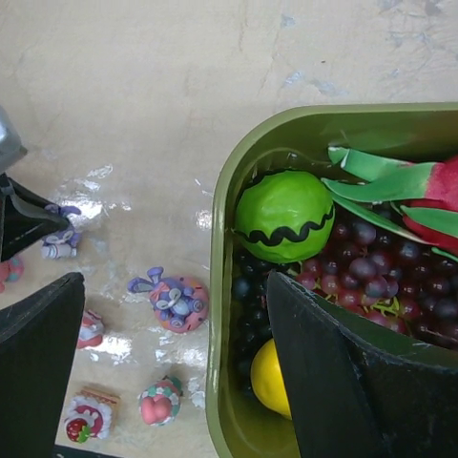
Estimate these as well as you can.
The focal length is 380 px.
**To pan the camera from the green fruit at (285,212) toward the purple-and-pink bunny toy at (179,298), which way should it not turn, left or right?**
right

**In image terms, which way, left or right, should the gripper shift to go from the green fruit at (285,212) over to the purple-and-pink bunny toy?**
left

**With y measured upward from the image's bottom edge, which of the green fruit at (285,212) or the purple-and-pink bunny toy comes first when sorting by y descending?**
the green fruit

